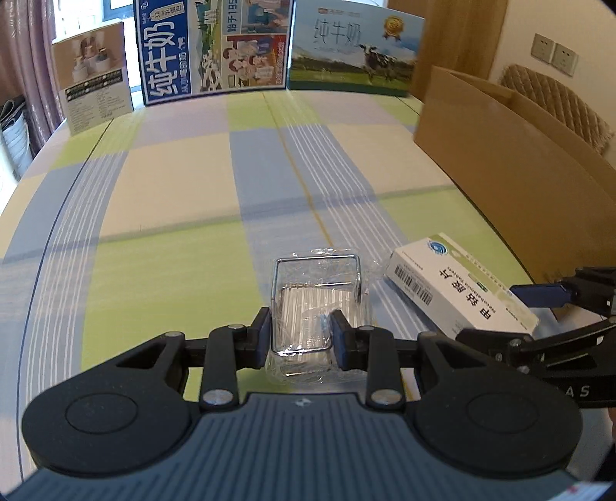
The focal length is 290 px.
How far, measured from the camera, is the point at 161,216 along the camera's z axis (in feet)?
0.828

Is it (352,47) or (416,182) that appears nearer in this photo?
(416,182)

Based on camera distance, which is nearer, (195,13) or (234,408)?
(234,408)

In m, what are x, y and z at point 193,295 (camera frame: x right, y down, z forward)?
(-0.081, 0.038, 0.201)

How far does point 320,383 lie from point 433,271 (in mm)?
108

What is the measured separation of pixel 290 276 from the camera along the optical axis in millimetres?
168

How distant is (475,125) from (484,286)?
0.680ft

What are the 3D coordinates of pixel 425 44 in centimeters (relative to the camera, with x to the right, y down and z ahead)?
(34.4, -55.9, 60.3)

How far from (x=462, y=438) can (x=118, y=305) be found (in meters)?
0.226

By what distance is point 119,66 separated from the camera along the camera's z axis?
345mm

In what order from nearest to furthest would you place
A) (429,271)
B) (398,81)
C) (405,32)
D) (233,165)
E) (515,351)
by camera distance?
(515,351), (429,271), (233,165), (405,32), (398,81)

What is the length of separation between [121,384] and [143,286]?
16.4 cm

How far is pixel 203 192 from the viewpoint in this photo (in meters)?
0.281

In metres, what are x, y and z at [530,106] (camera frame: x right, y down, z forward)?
(0.394, -0.238, 0.331)

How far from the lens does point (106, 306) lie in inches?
7.18

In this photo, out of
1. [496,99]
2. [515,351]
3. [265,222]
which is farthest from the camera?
[496,99]

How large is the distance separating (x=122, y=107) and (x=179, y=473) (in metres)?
0.557

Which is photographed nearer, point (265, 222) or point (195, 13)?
point (265, 222)

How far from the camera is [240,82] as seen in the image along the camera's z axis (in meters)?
0.469

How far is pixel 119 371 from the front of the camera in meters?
0.060

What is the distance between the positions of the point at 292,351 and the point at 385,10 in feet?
1.956

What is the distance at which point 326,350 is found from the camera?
0.140 meters

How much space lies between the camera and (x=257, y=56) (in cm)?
43.9
